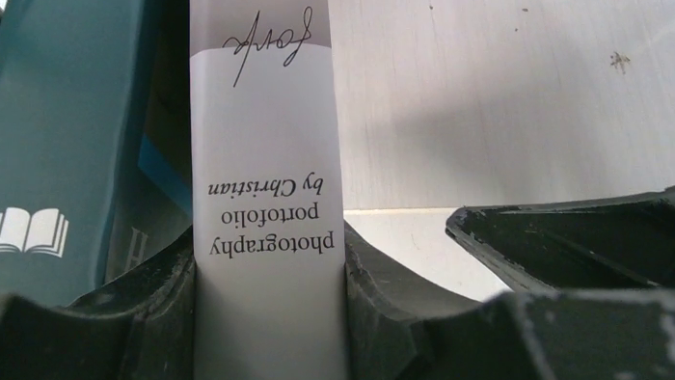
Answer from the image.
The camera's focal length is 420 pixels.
lateral correction for the dark teal book seen at [66, 214] (centimeters): 5 to the left
